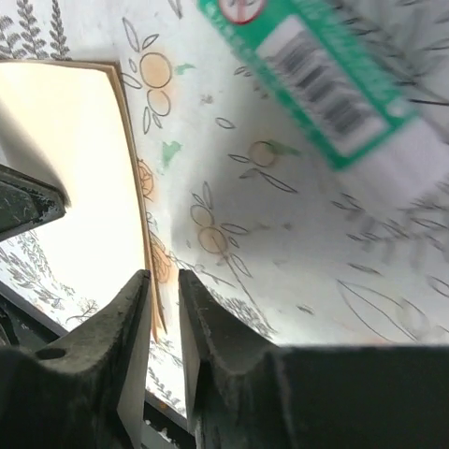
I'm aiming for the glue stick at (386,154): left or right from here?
right
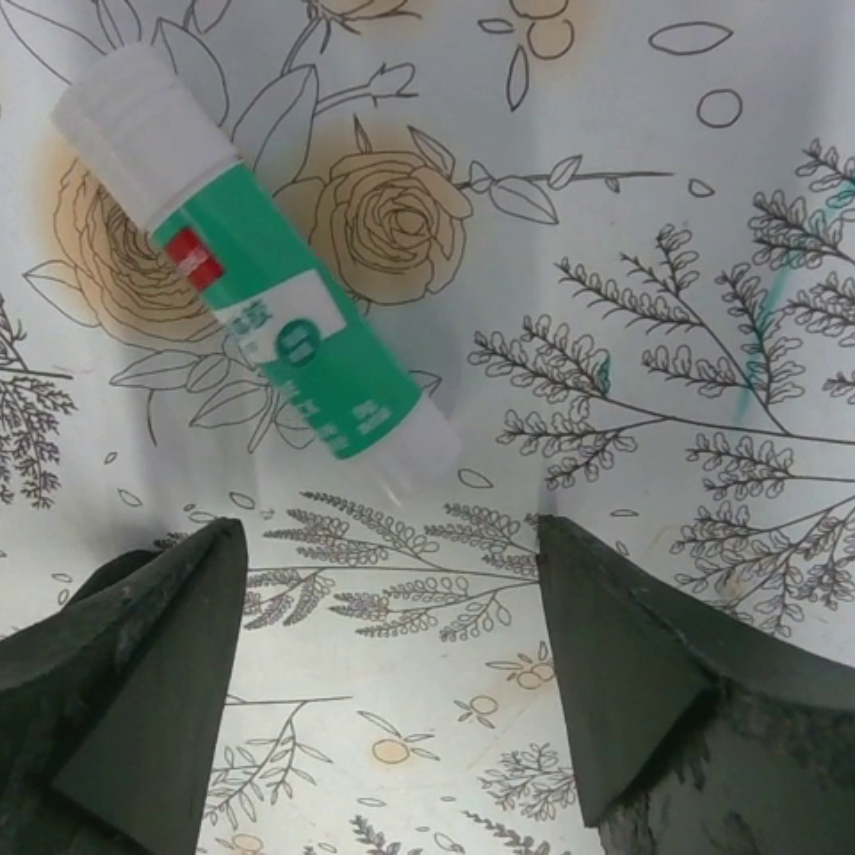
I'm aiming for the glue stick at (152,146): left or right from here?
left
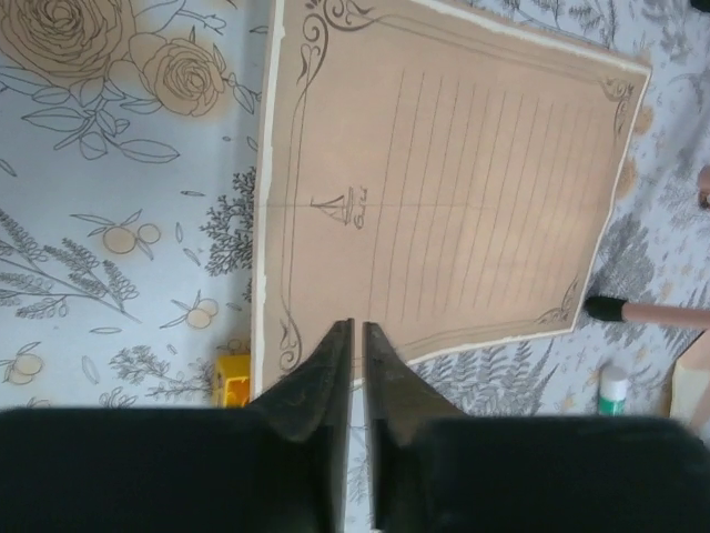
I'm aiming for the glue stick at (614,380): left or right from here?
right
